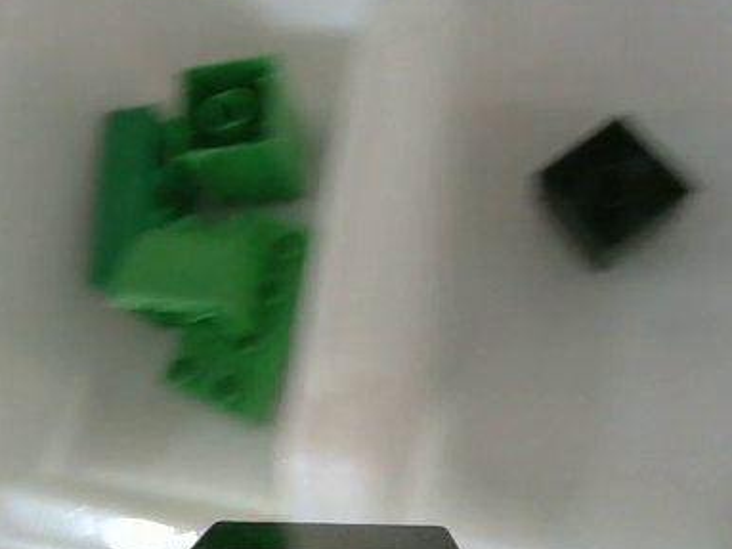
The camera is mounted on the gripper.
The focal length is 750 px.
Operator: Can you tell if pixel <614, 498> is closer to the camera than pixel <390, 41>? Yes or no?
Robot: No
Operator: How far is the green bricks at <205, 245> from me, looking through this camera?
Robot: 213 millimetres
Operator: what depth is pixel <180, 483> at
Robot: 240 millimetres
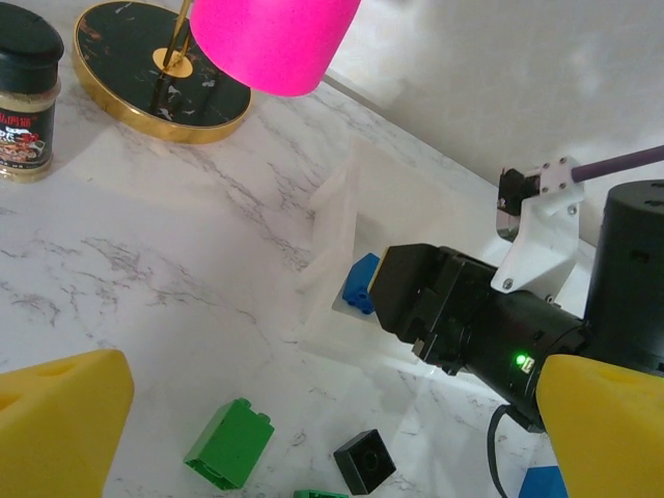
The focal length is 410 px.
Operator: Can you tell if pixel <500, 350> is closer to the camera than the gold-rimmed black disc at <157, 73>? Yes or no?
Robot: Yes
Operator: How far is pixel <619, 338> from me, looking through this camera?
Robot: 148 millimetres
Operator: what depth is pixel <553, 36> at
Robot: 473 millimetres
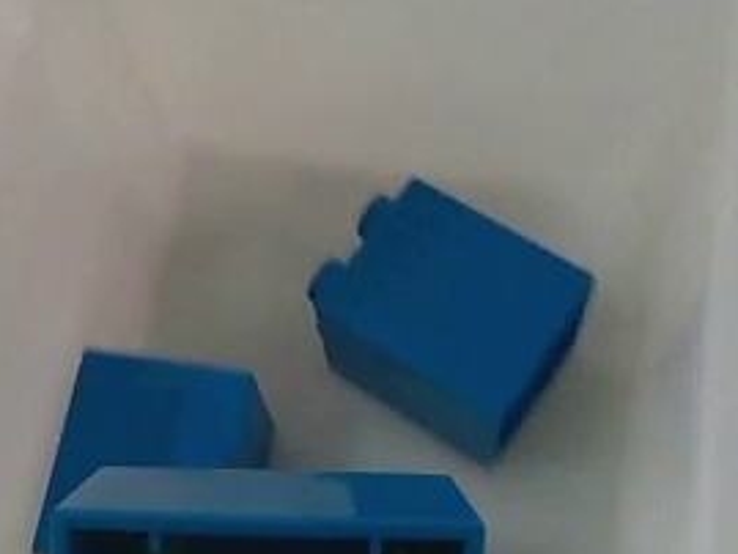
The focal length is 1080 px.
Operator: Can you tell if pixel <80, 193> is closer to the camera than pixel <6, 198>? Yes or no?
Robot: No
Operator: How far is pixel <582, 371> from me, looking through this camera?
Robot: 217 millimetres
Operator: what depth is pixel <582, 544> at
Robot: 202 millimetres
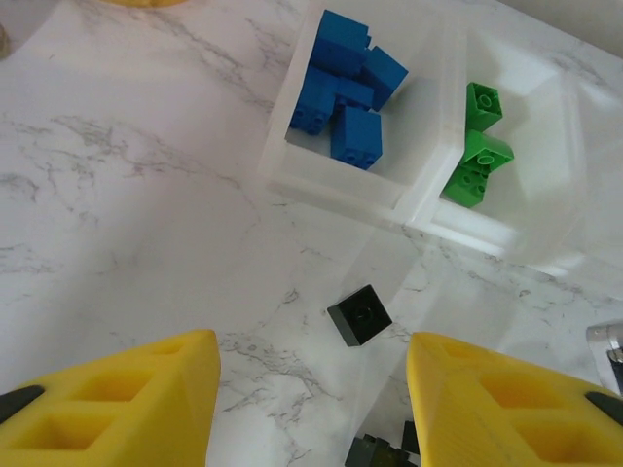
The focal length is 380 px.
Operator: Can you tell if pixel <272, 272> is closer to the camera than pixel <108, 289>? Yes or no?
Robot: No
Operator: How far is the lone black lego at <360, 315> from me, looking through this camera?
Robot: 265 millimetres
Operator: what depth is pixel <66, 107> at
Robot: 262 millimetres
